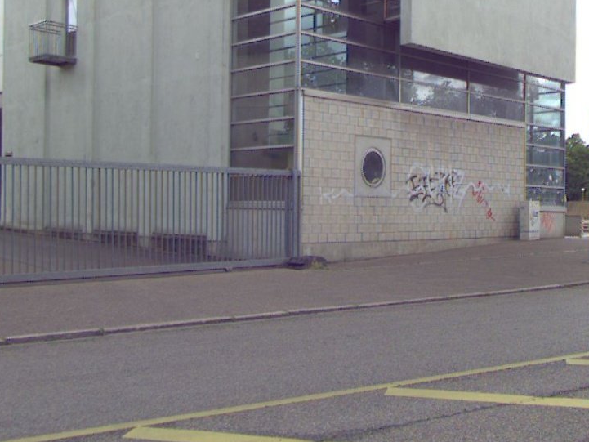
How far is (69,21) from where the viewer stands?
24.1 metres

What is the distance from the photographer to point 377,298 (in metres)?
11.9

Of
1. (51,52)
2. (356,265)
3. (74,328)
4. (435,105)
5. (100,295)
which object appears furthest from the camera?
(51,52)

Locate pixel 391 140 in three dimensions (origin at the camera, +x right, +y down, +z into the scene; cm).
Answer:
(241, -193, 1984)

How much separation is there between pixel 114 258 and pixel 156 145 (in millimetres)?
4897

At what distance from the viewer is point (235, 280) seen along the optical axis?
13.5 meters

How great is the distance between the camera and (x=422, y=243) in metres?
20.3

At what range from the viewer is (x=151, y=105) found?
835 inches

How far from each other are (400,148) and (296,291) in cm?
860

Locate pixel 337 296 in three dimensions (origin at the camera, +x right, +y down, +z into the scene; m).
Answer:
(0.65, 1.07, 11.90)

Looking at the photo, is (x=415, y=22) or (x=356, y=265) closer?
(x=356, y=265)

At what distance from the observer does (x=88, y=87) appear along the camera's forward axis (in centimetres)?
2329

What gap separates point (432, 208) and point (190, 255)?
6.83 m

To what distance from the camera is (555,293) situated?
471 inches

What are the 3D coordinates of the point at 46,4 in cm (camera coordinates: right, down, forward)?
(-789, -661, 2541)

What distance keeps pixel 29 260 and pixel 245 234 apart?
4.87 m

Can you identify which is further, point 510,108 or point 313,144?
point 510,108

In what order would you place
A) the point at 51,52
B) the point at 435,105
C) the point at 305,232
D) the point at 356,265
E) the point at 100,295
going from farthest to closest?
the point at 51,52 → the point at 435,105 → the point at 305,232 → the point at 356,265 → the point at 100,295

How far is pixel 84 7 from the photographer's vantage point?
23424 millimetres

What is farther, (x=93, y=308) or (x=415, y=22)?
(x=415, y=22)

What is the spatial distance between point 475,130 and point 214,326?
14807 mm

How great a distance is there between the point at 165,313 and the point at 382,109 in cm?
1069

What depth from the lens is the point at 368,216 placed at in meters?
19.3
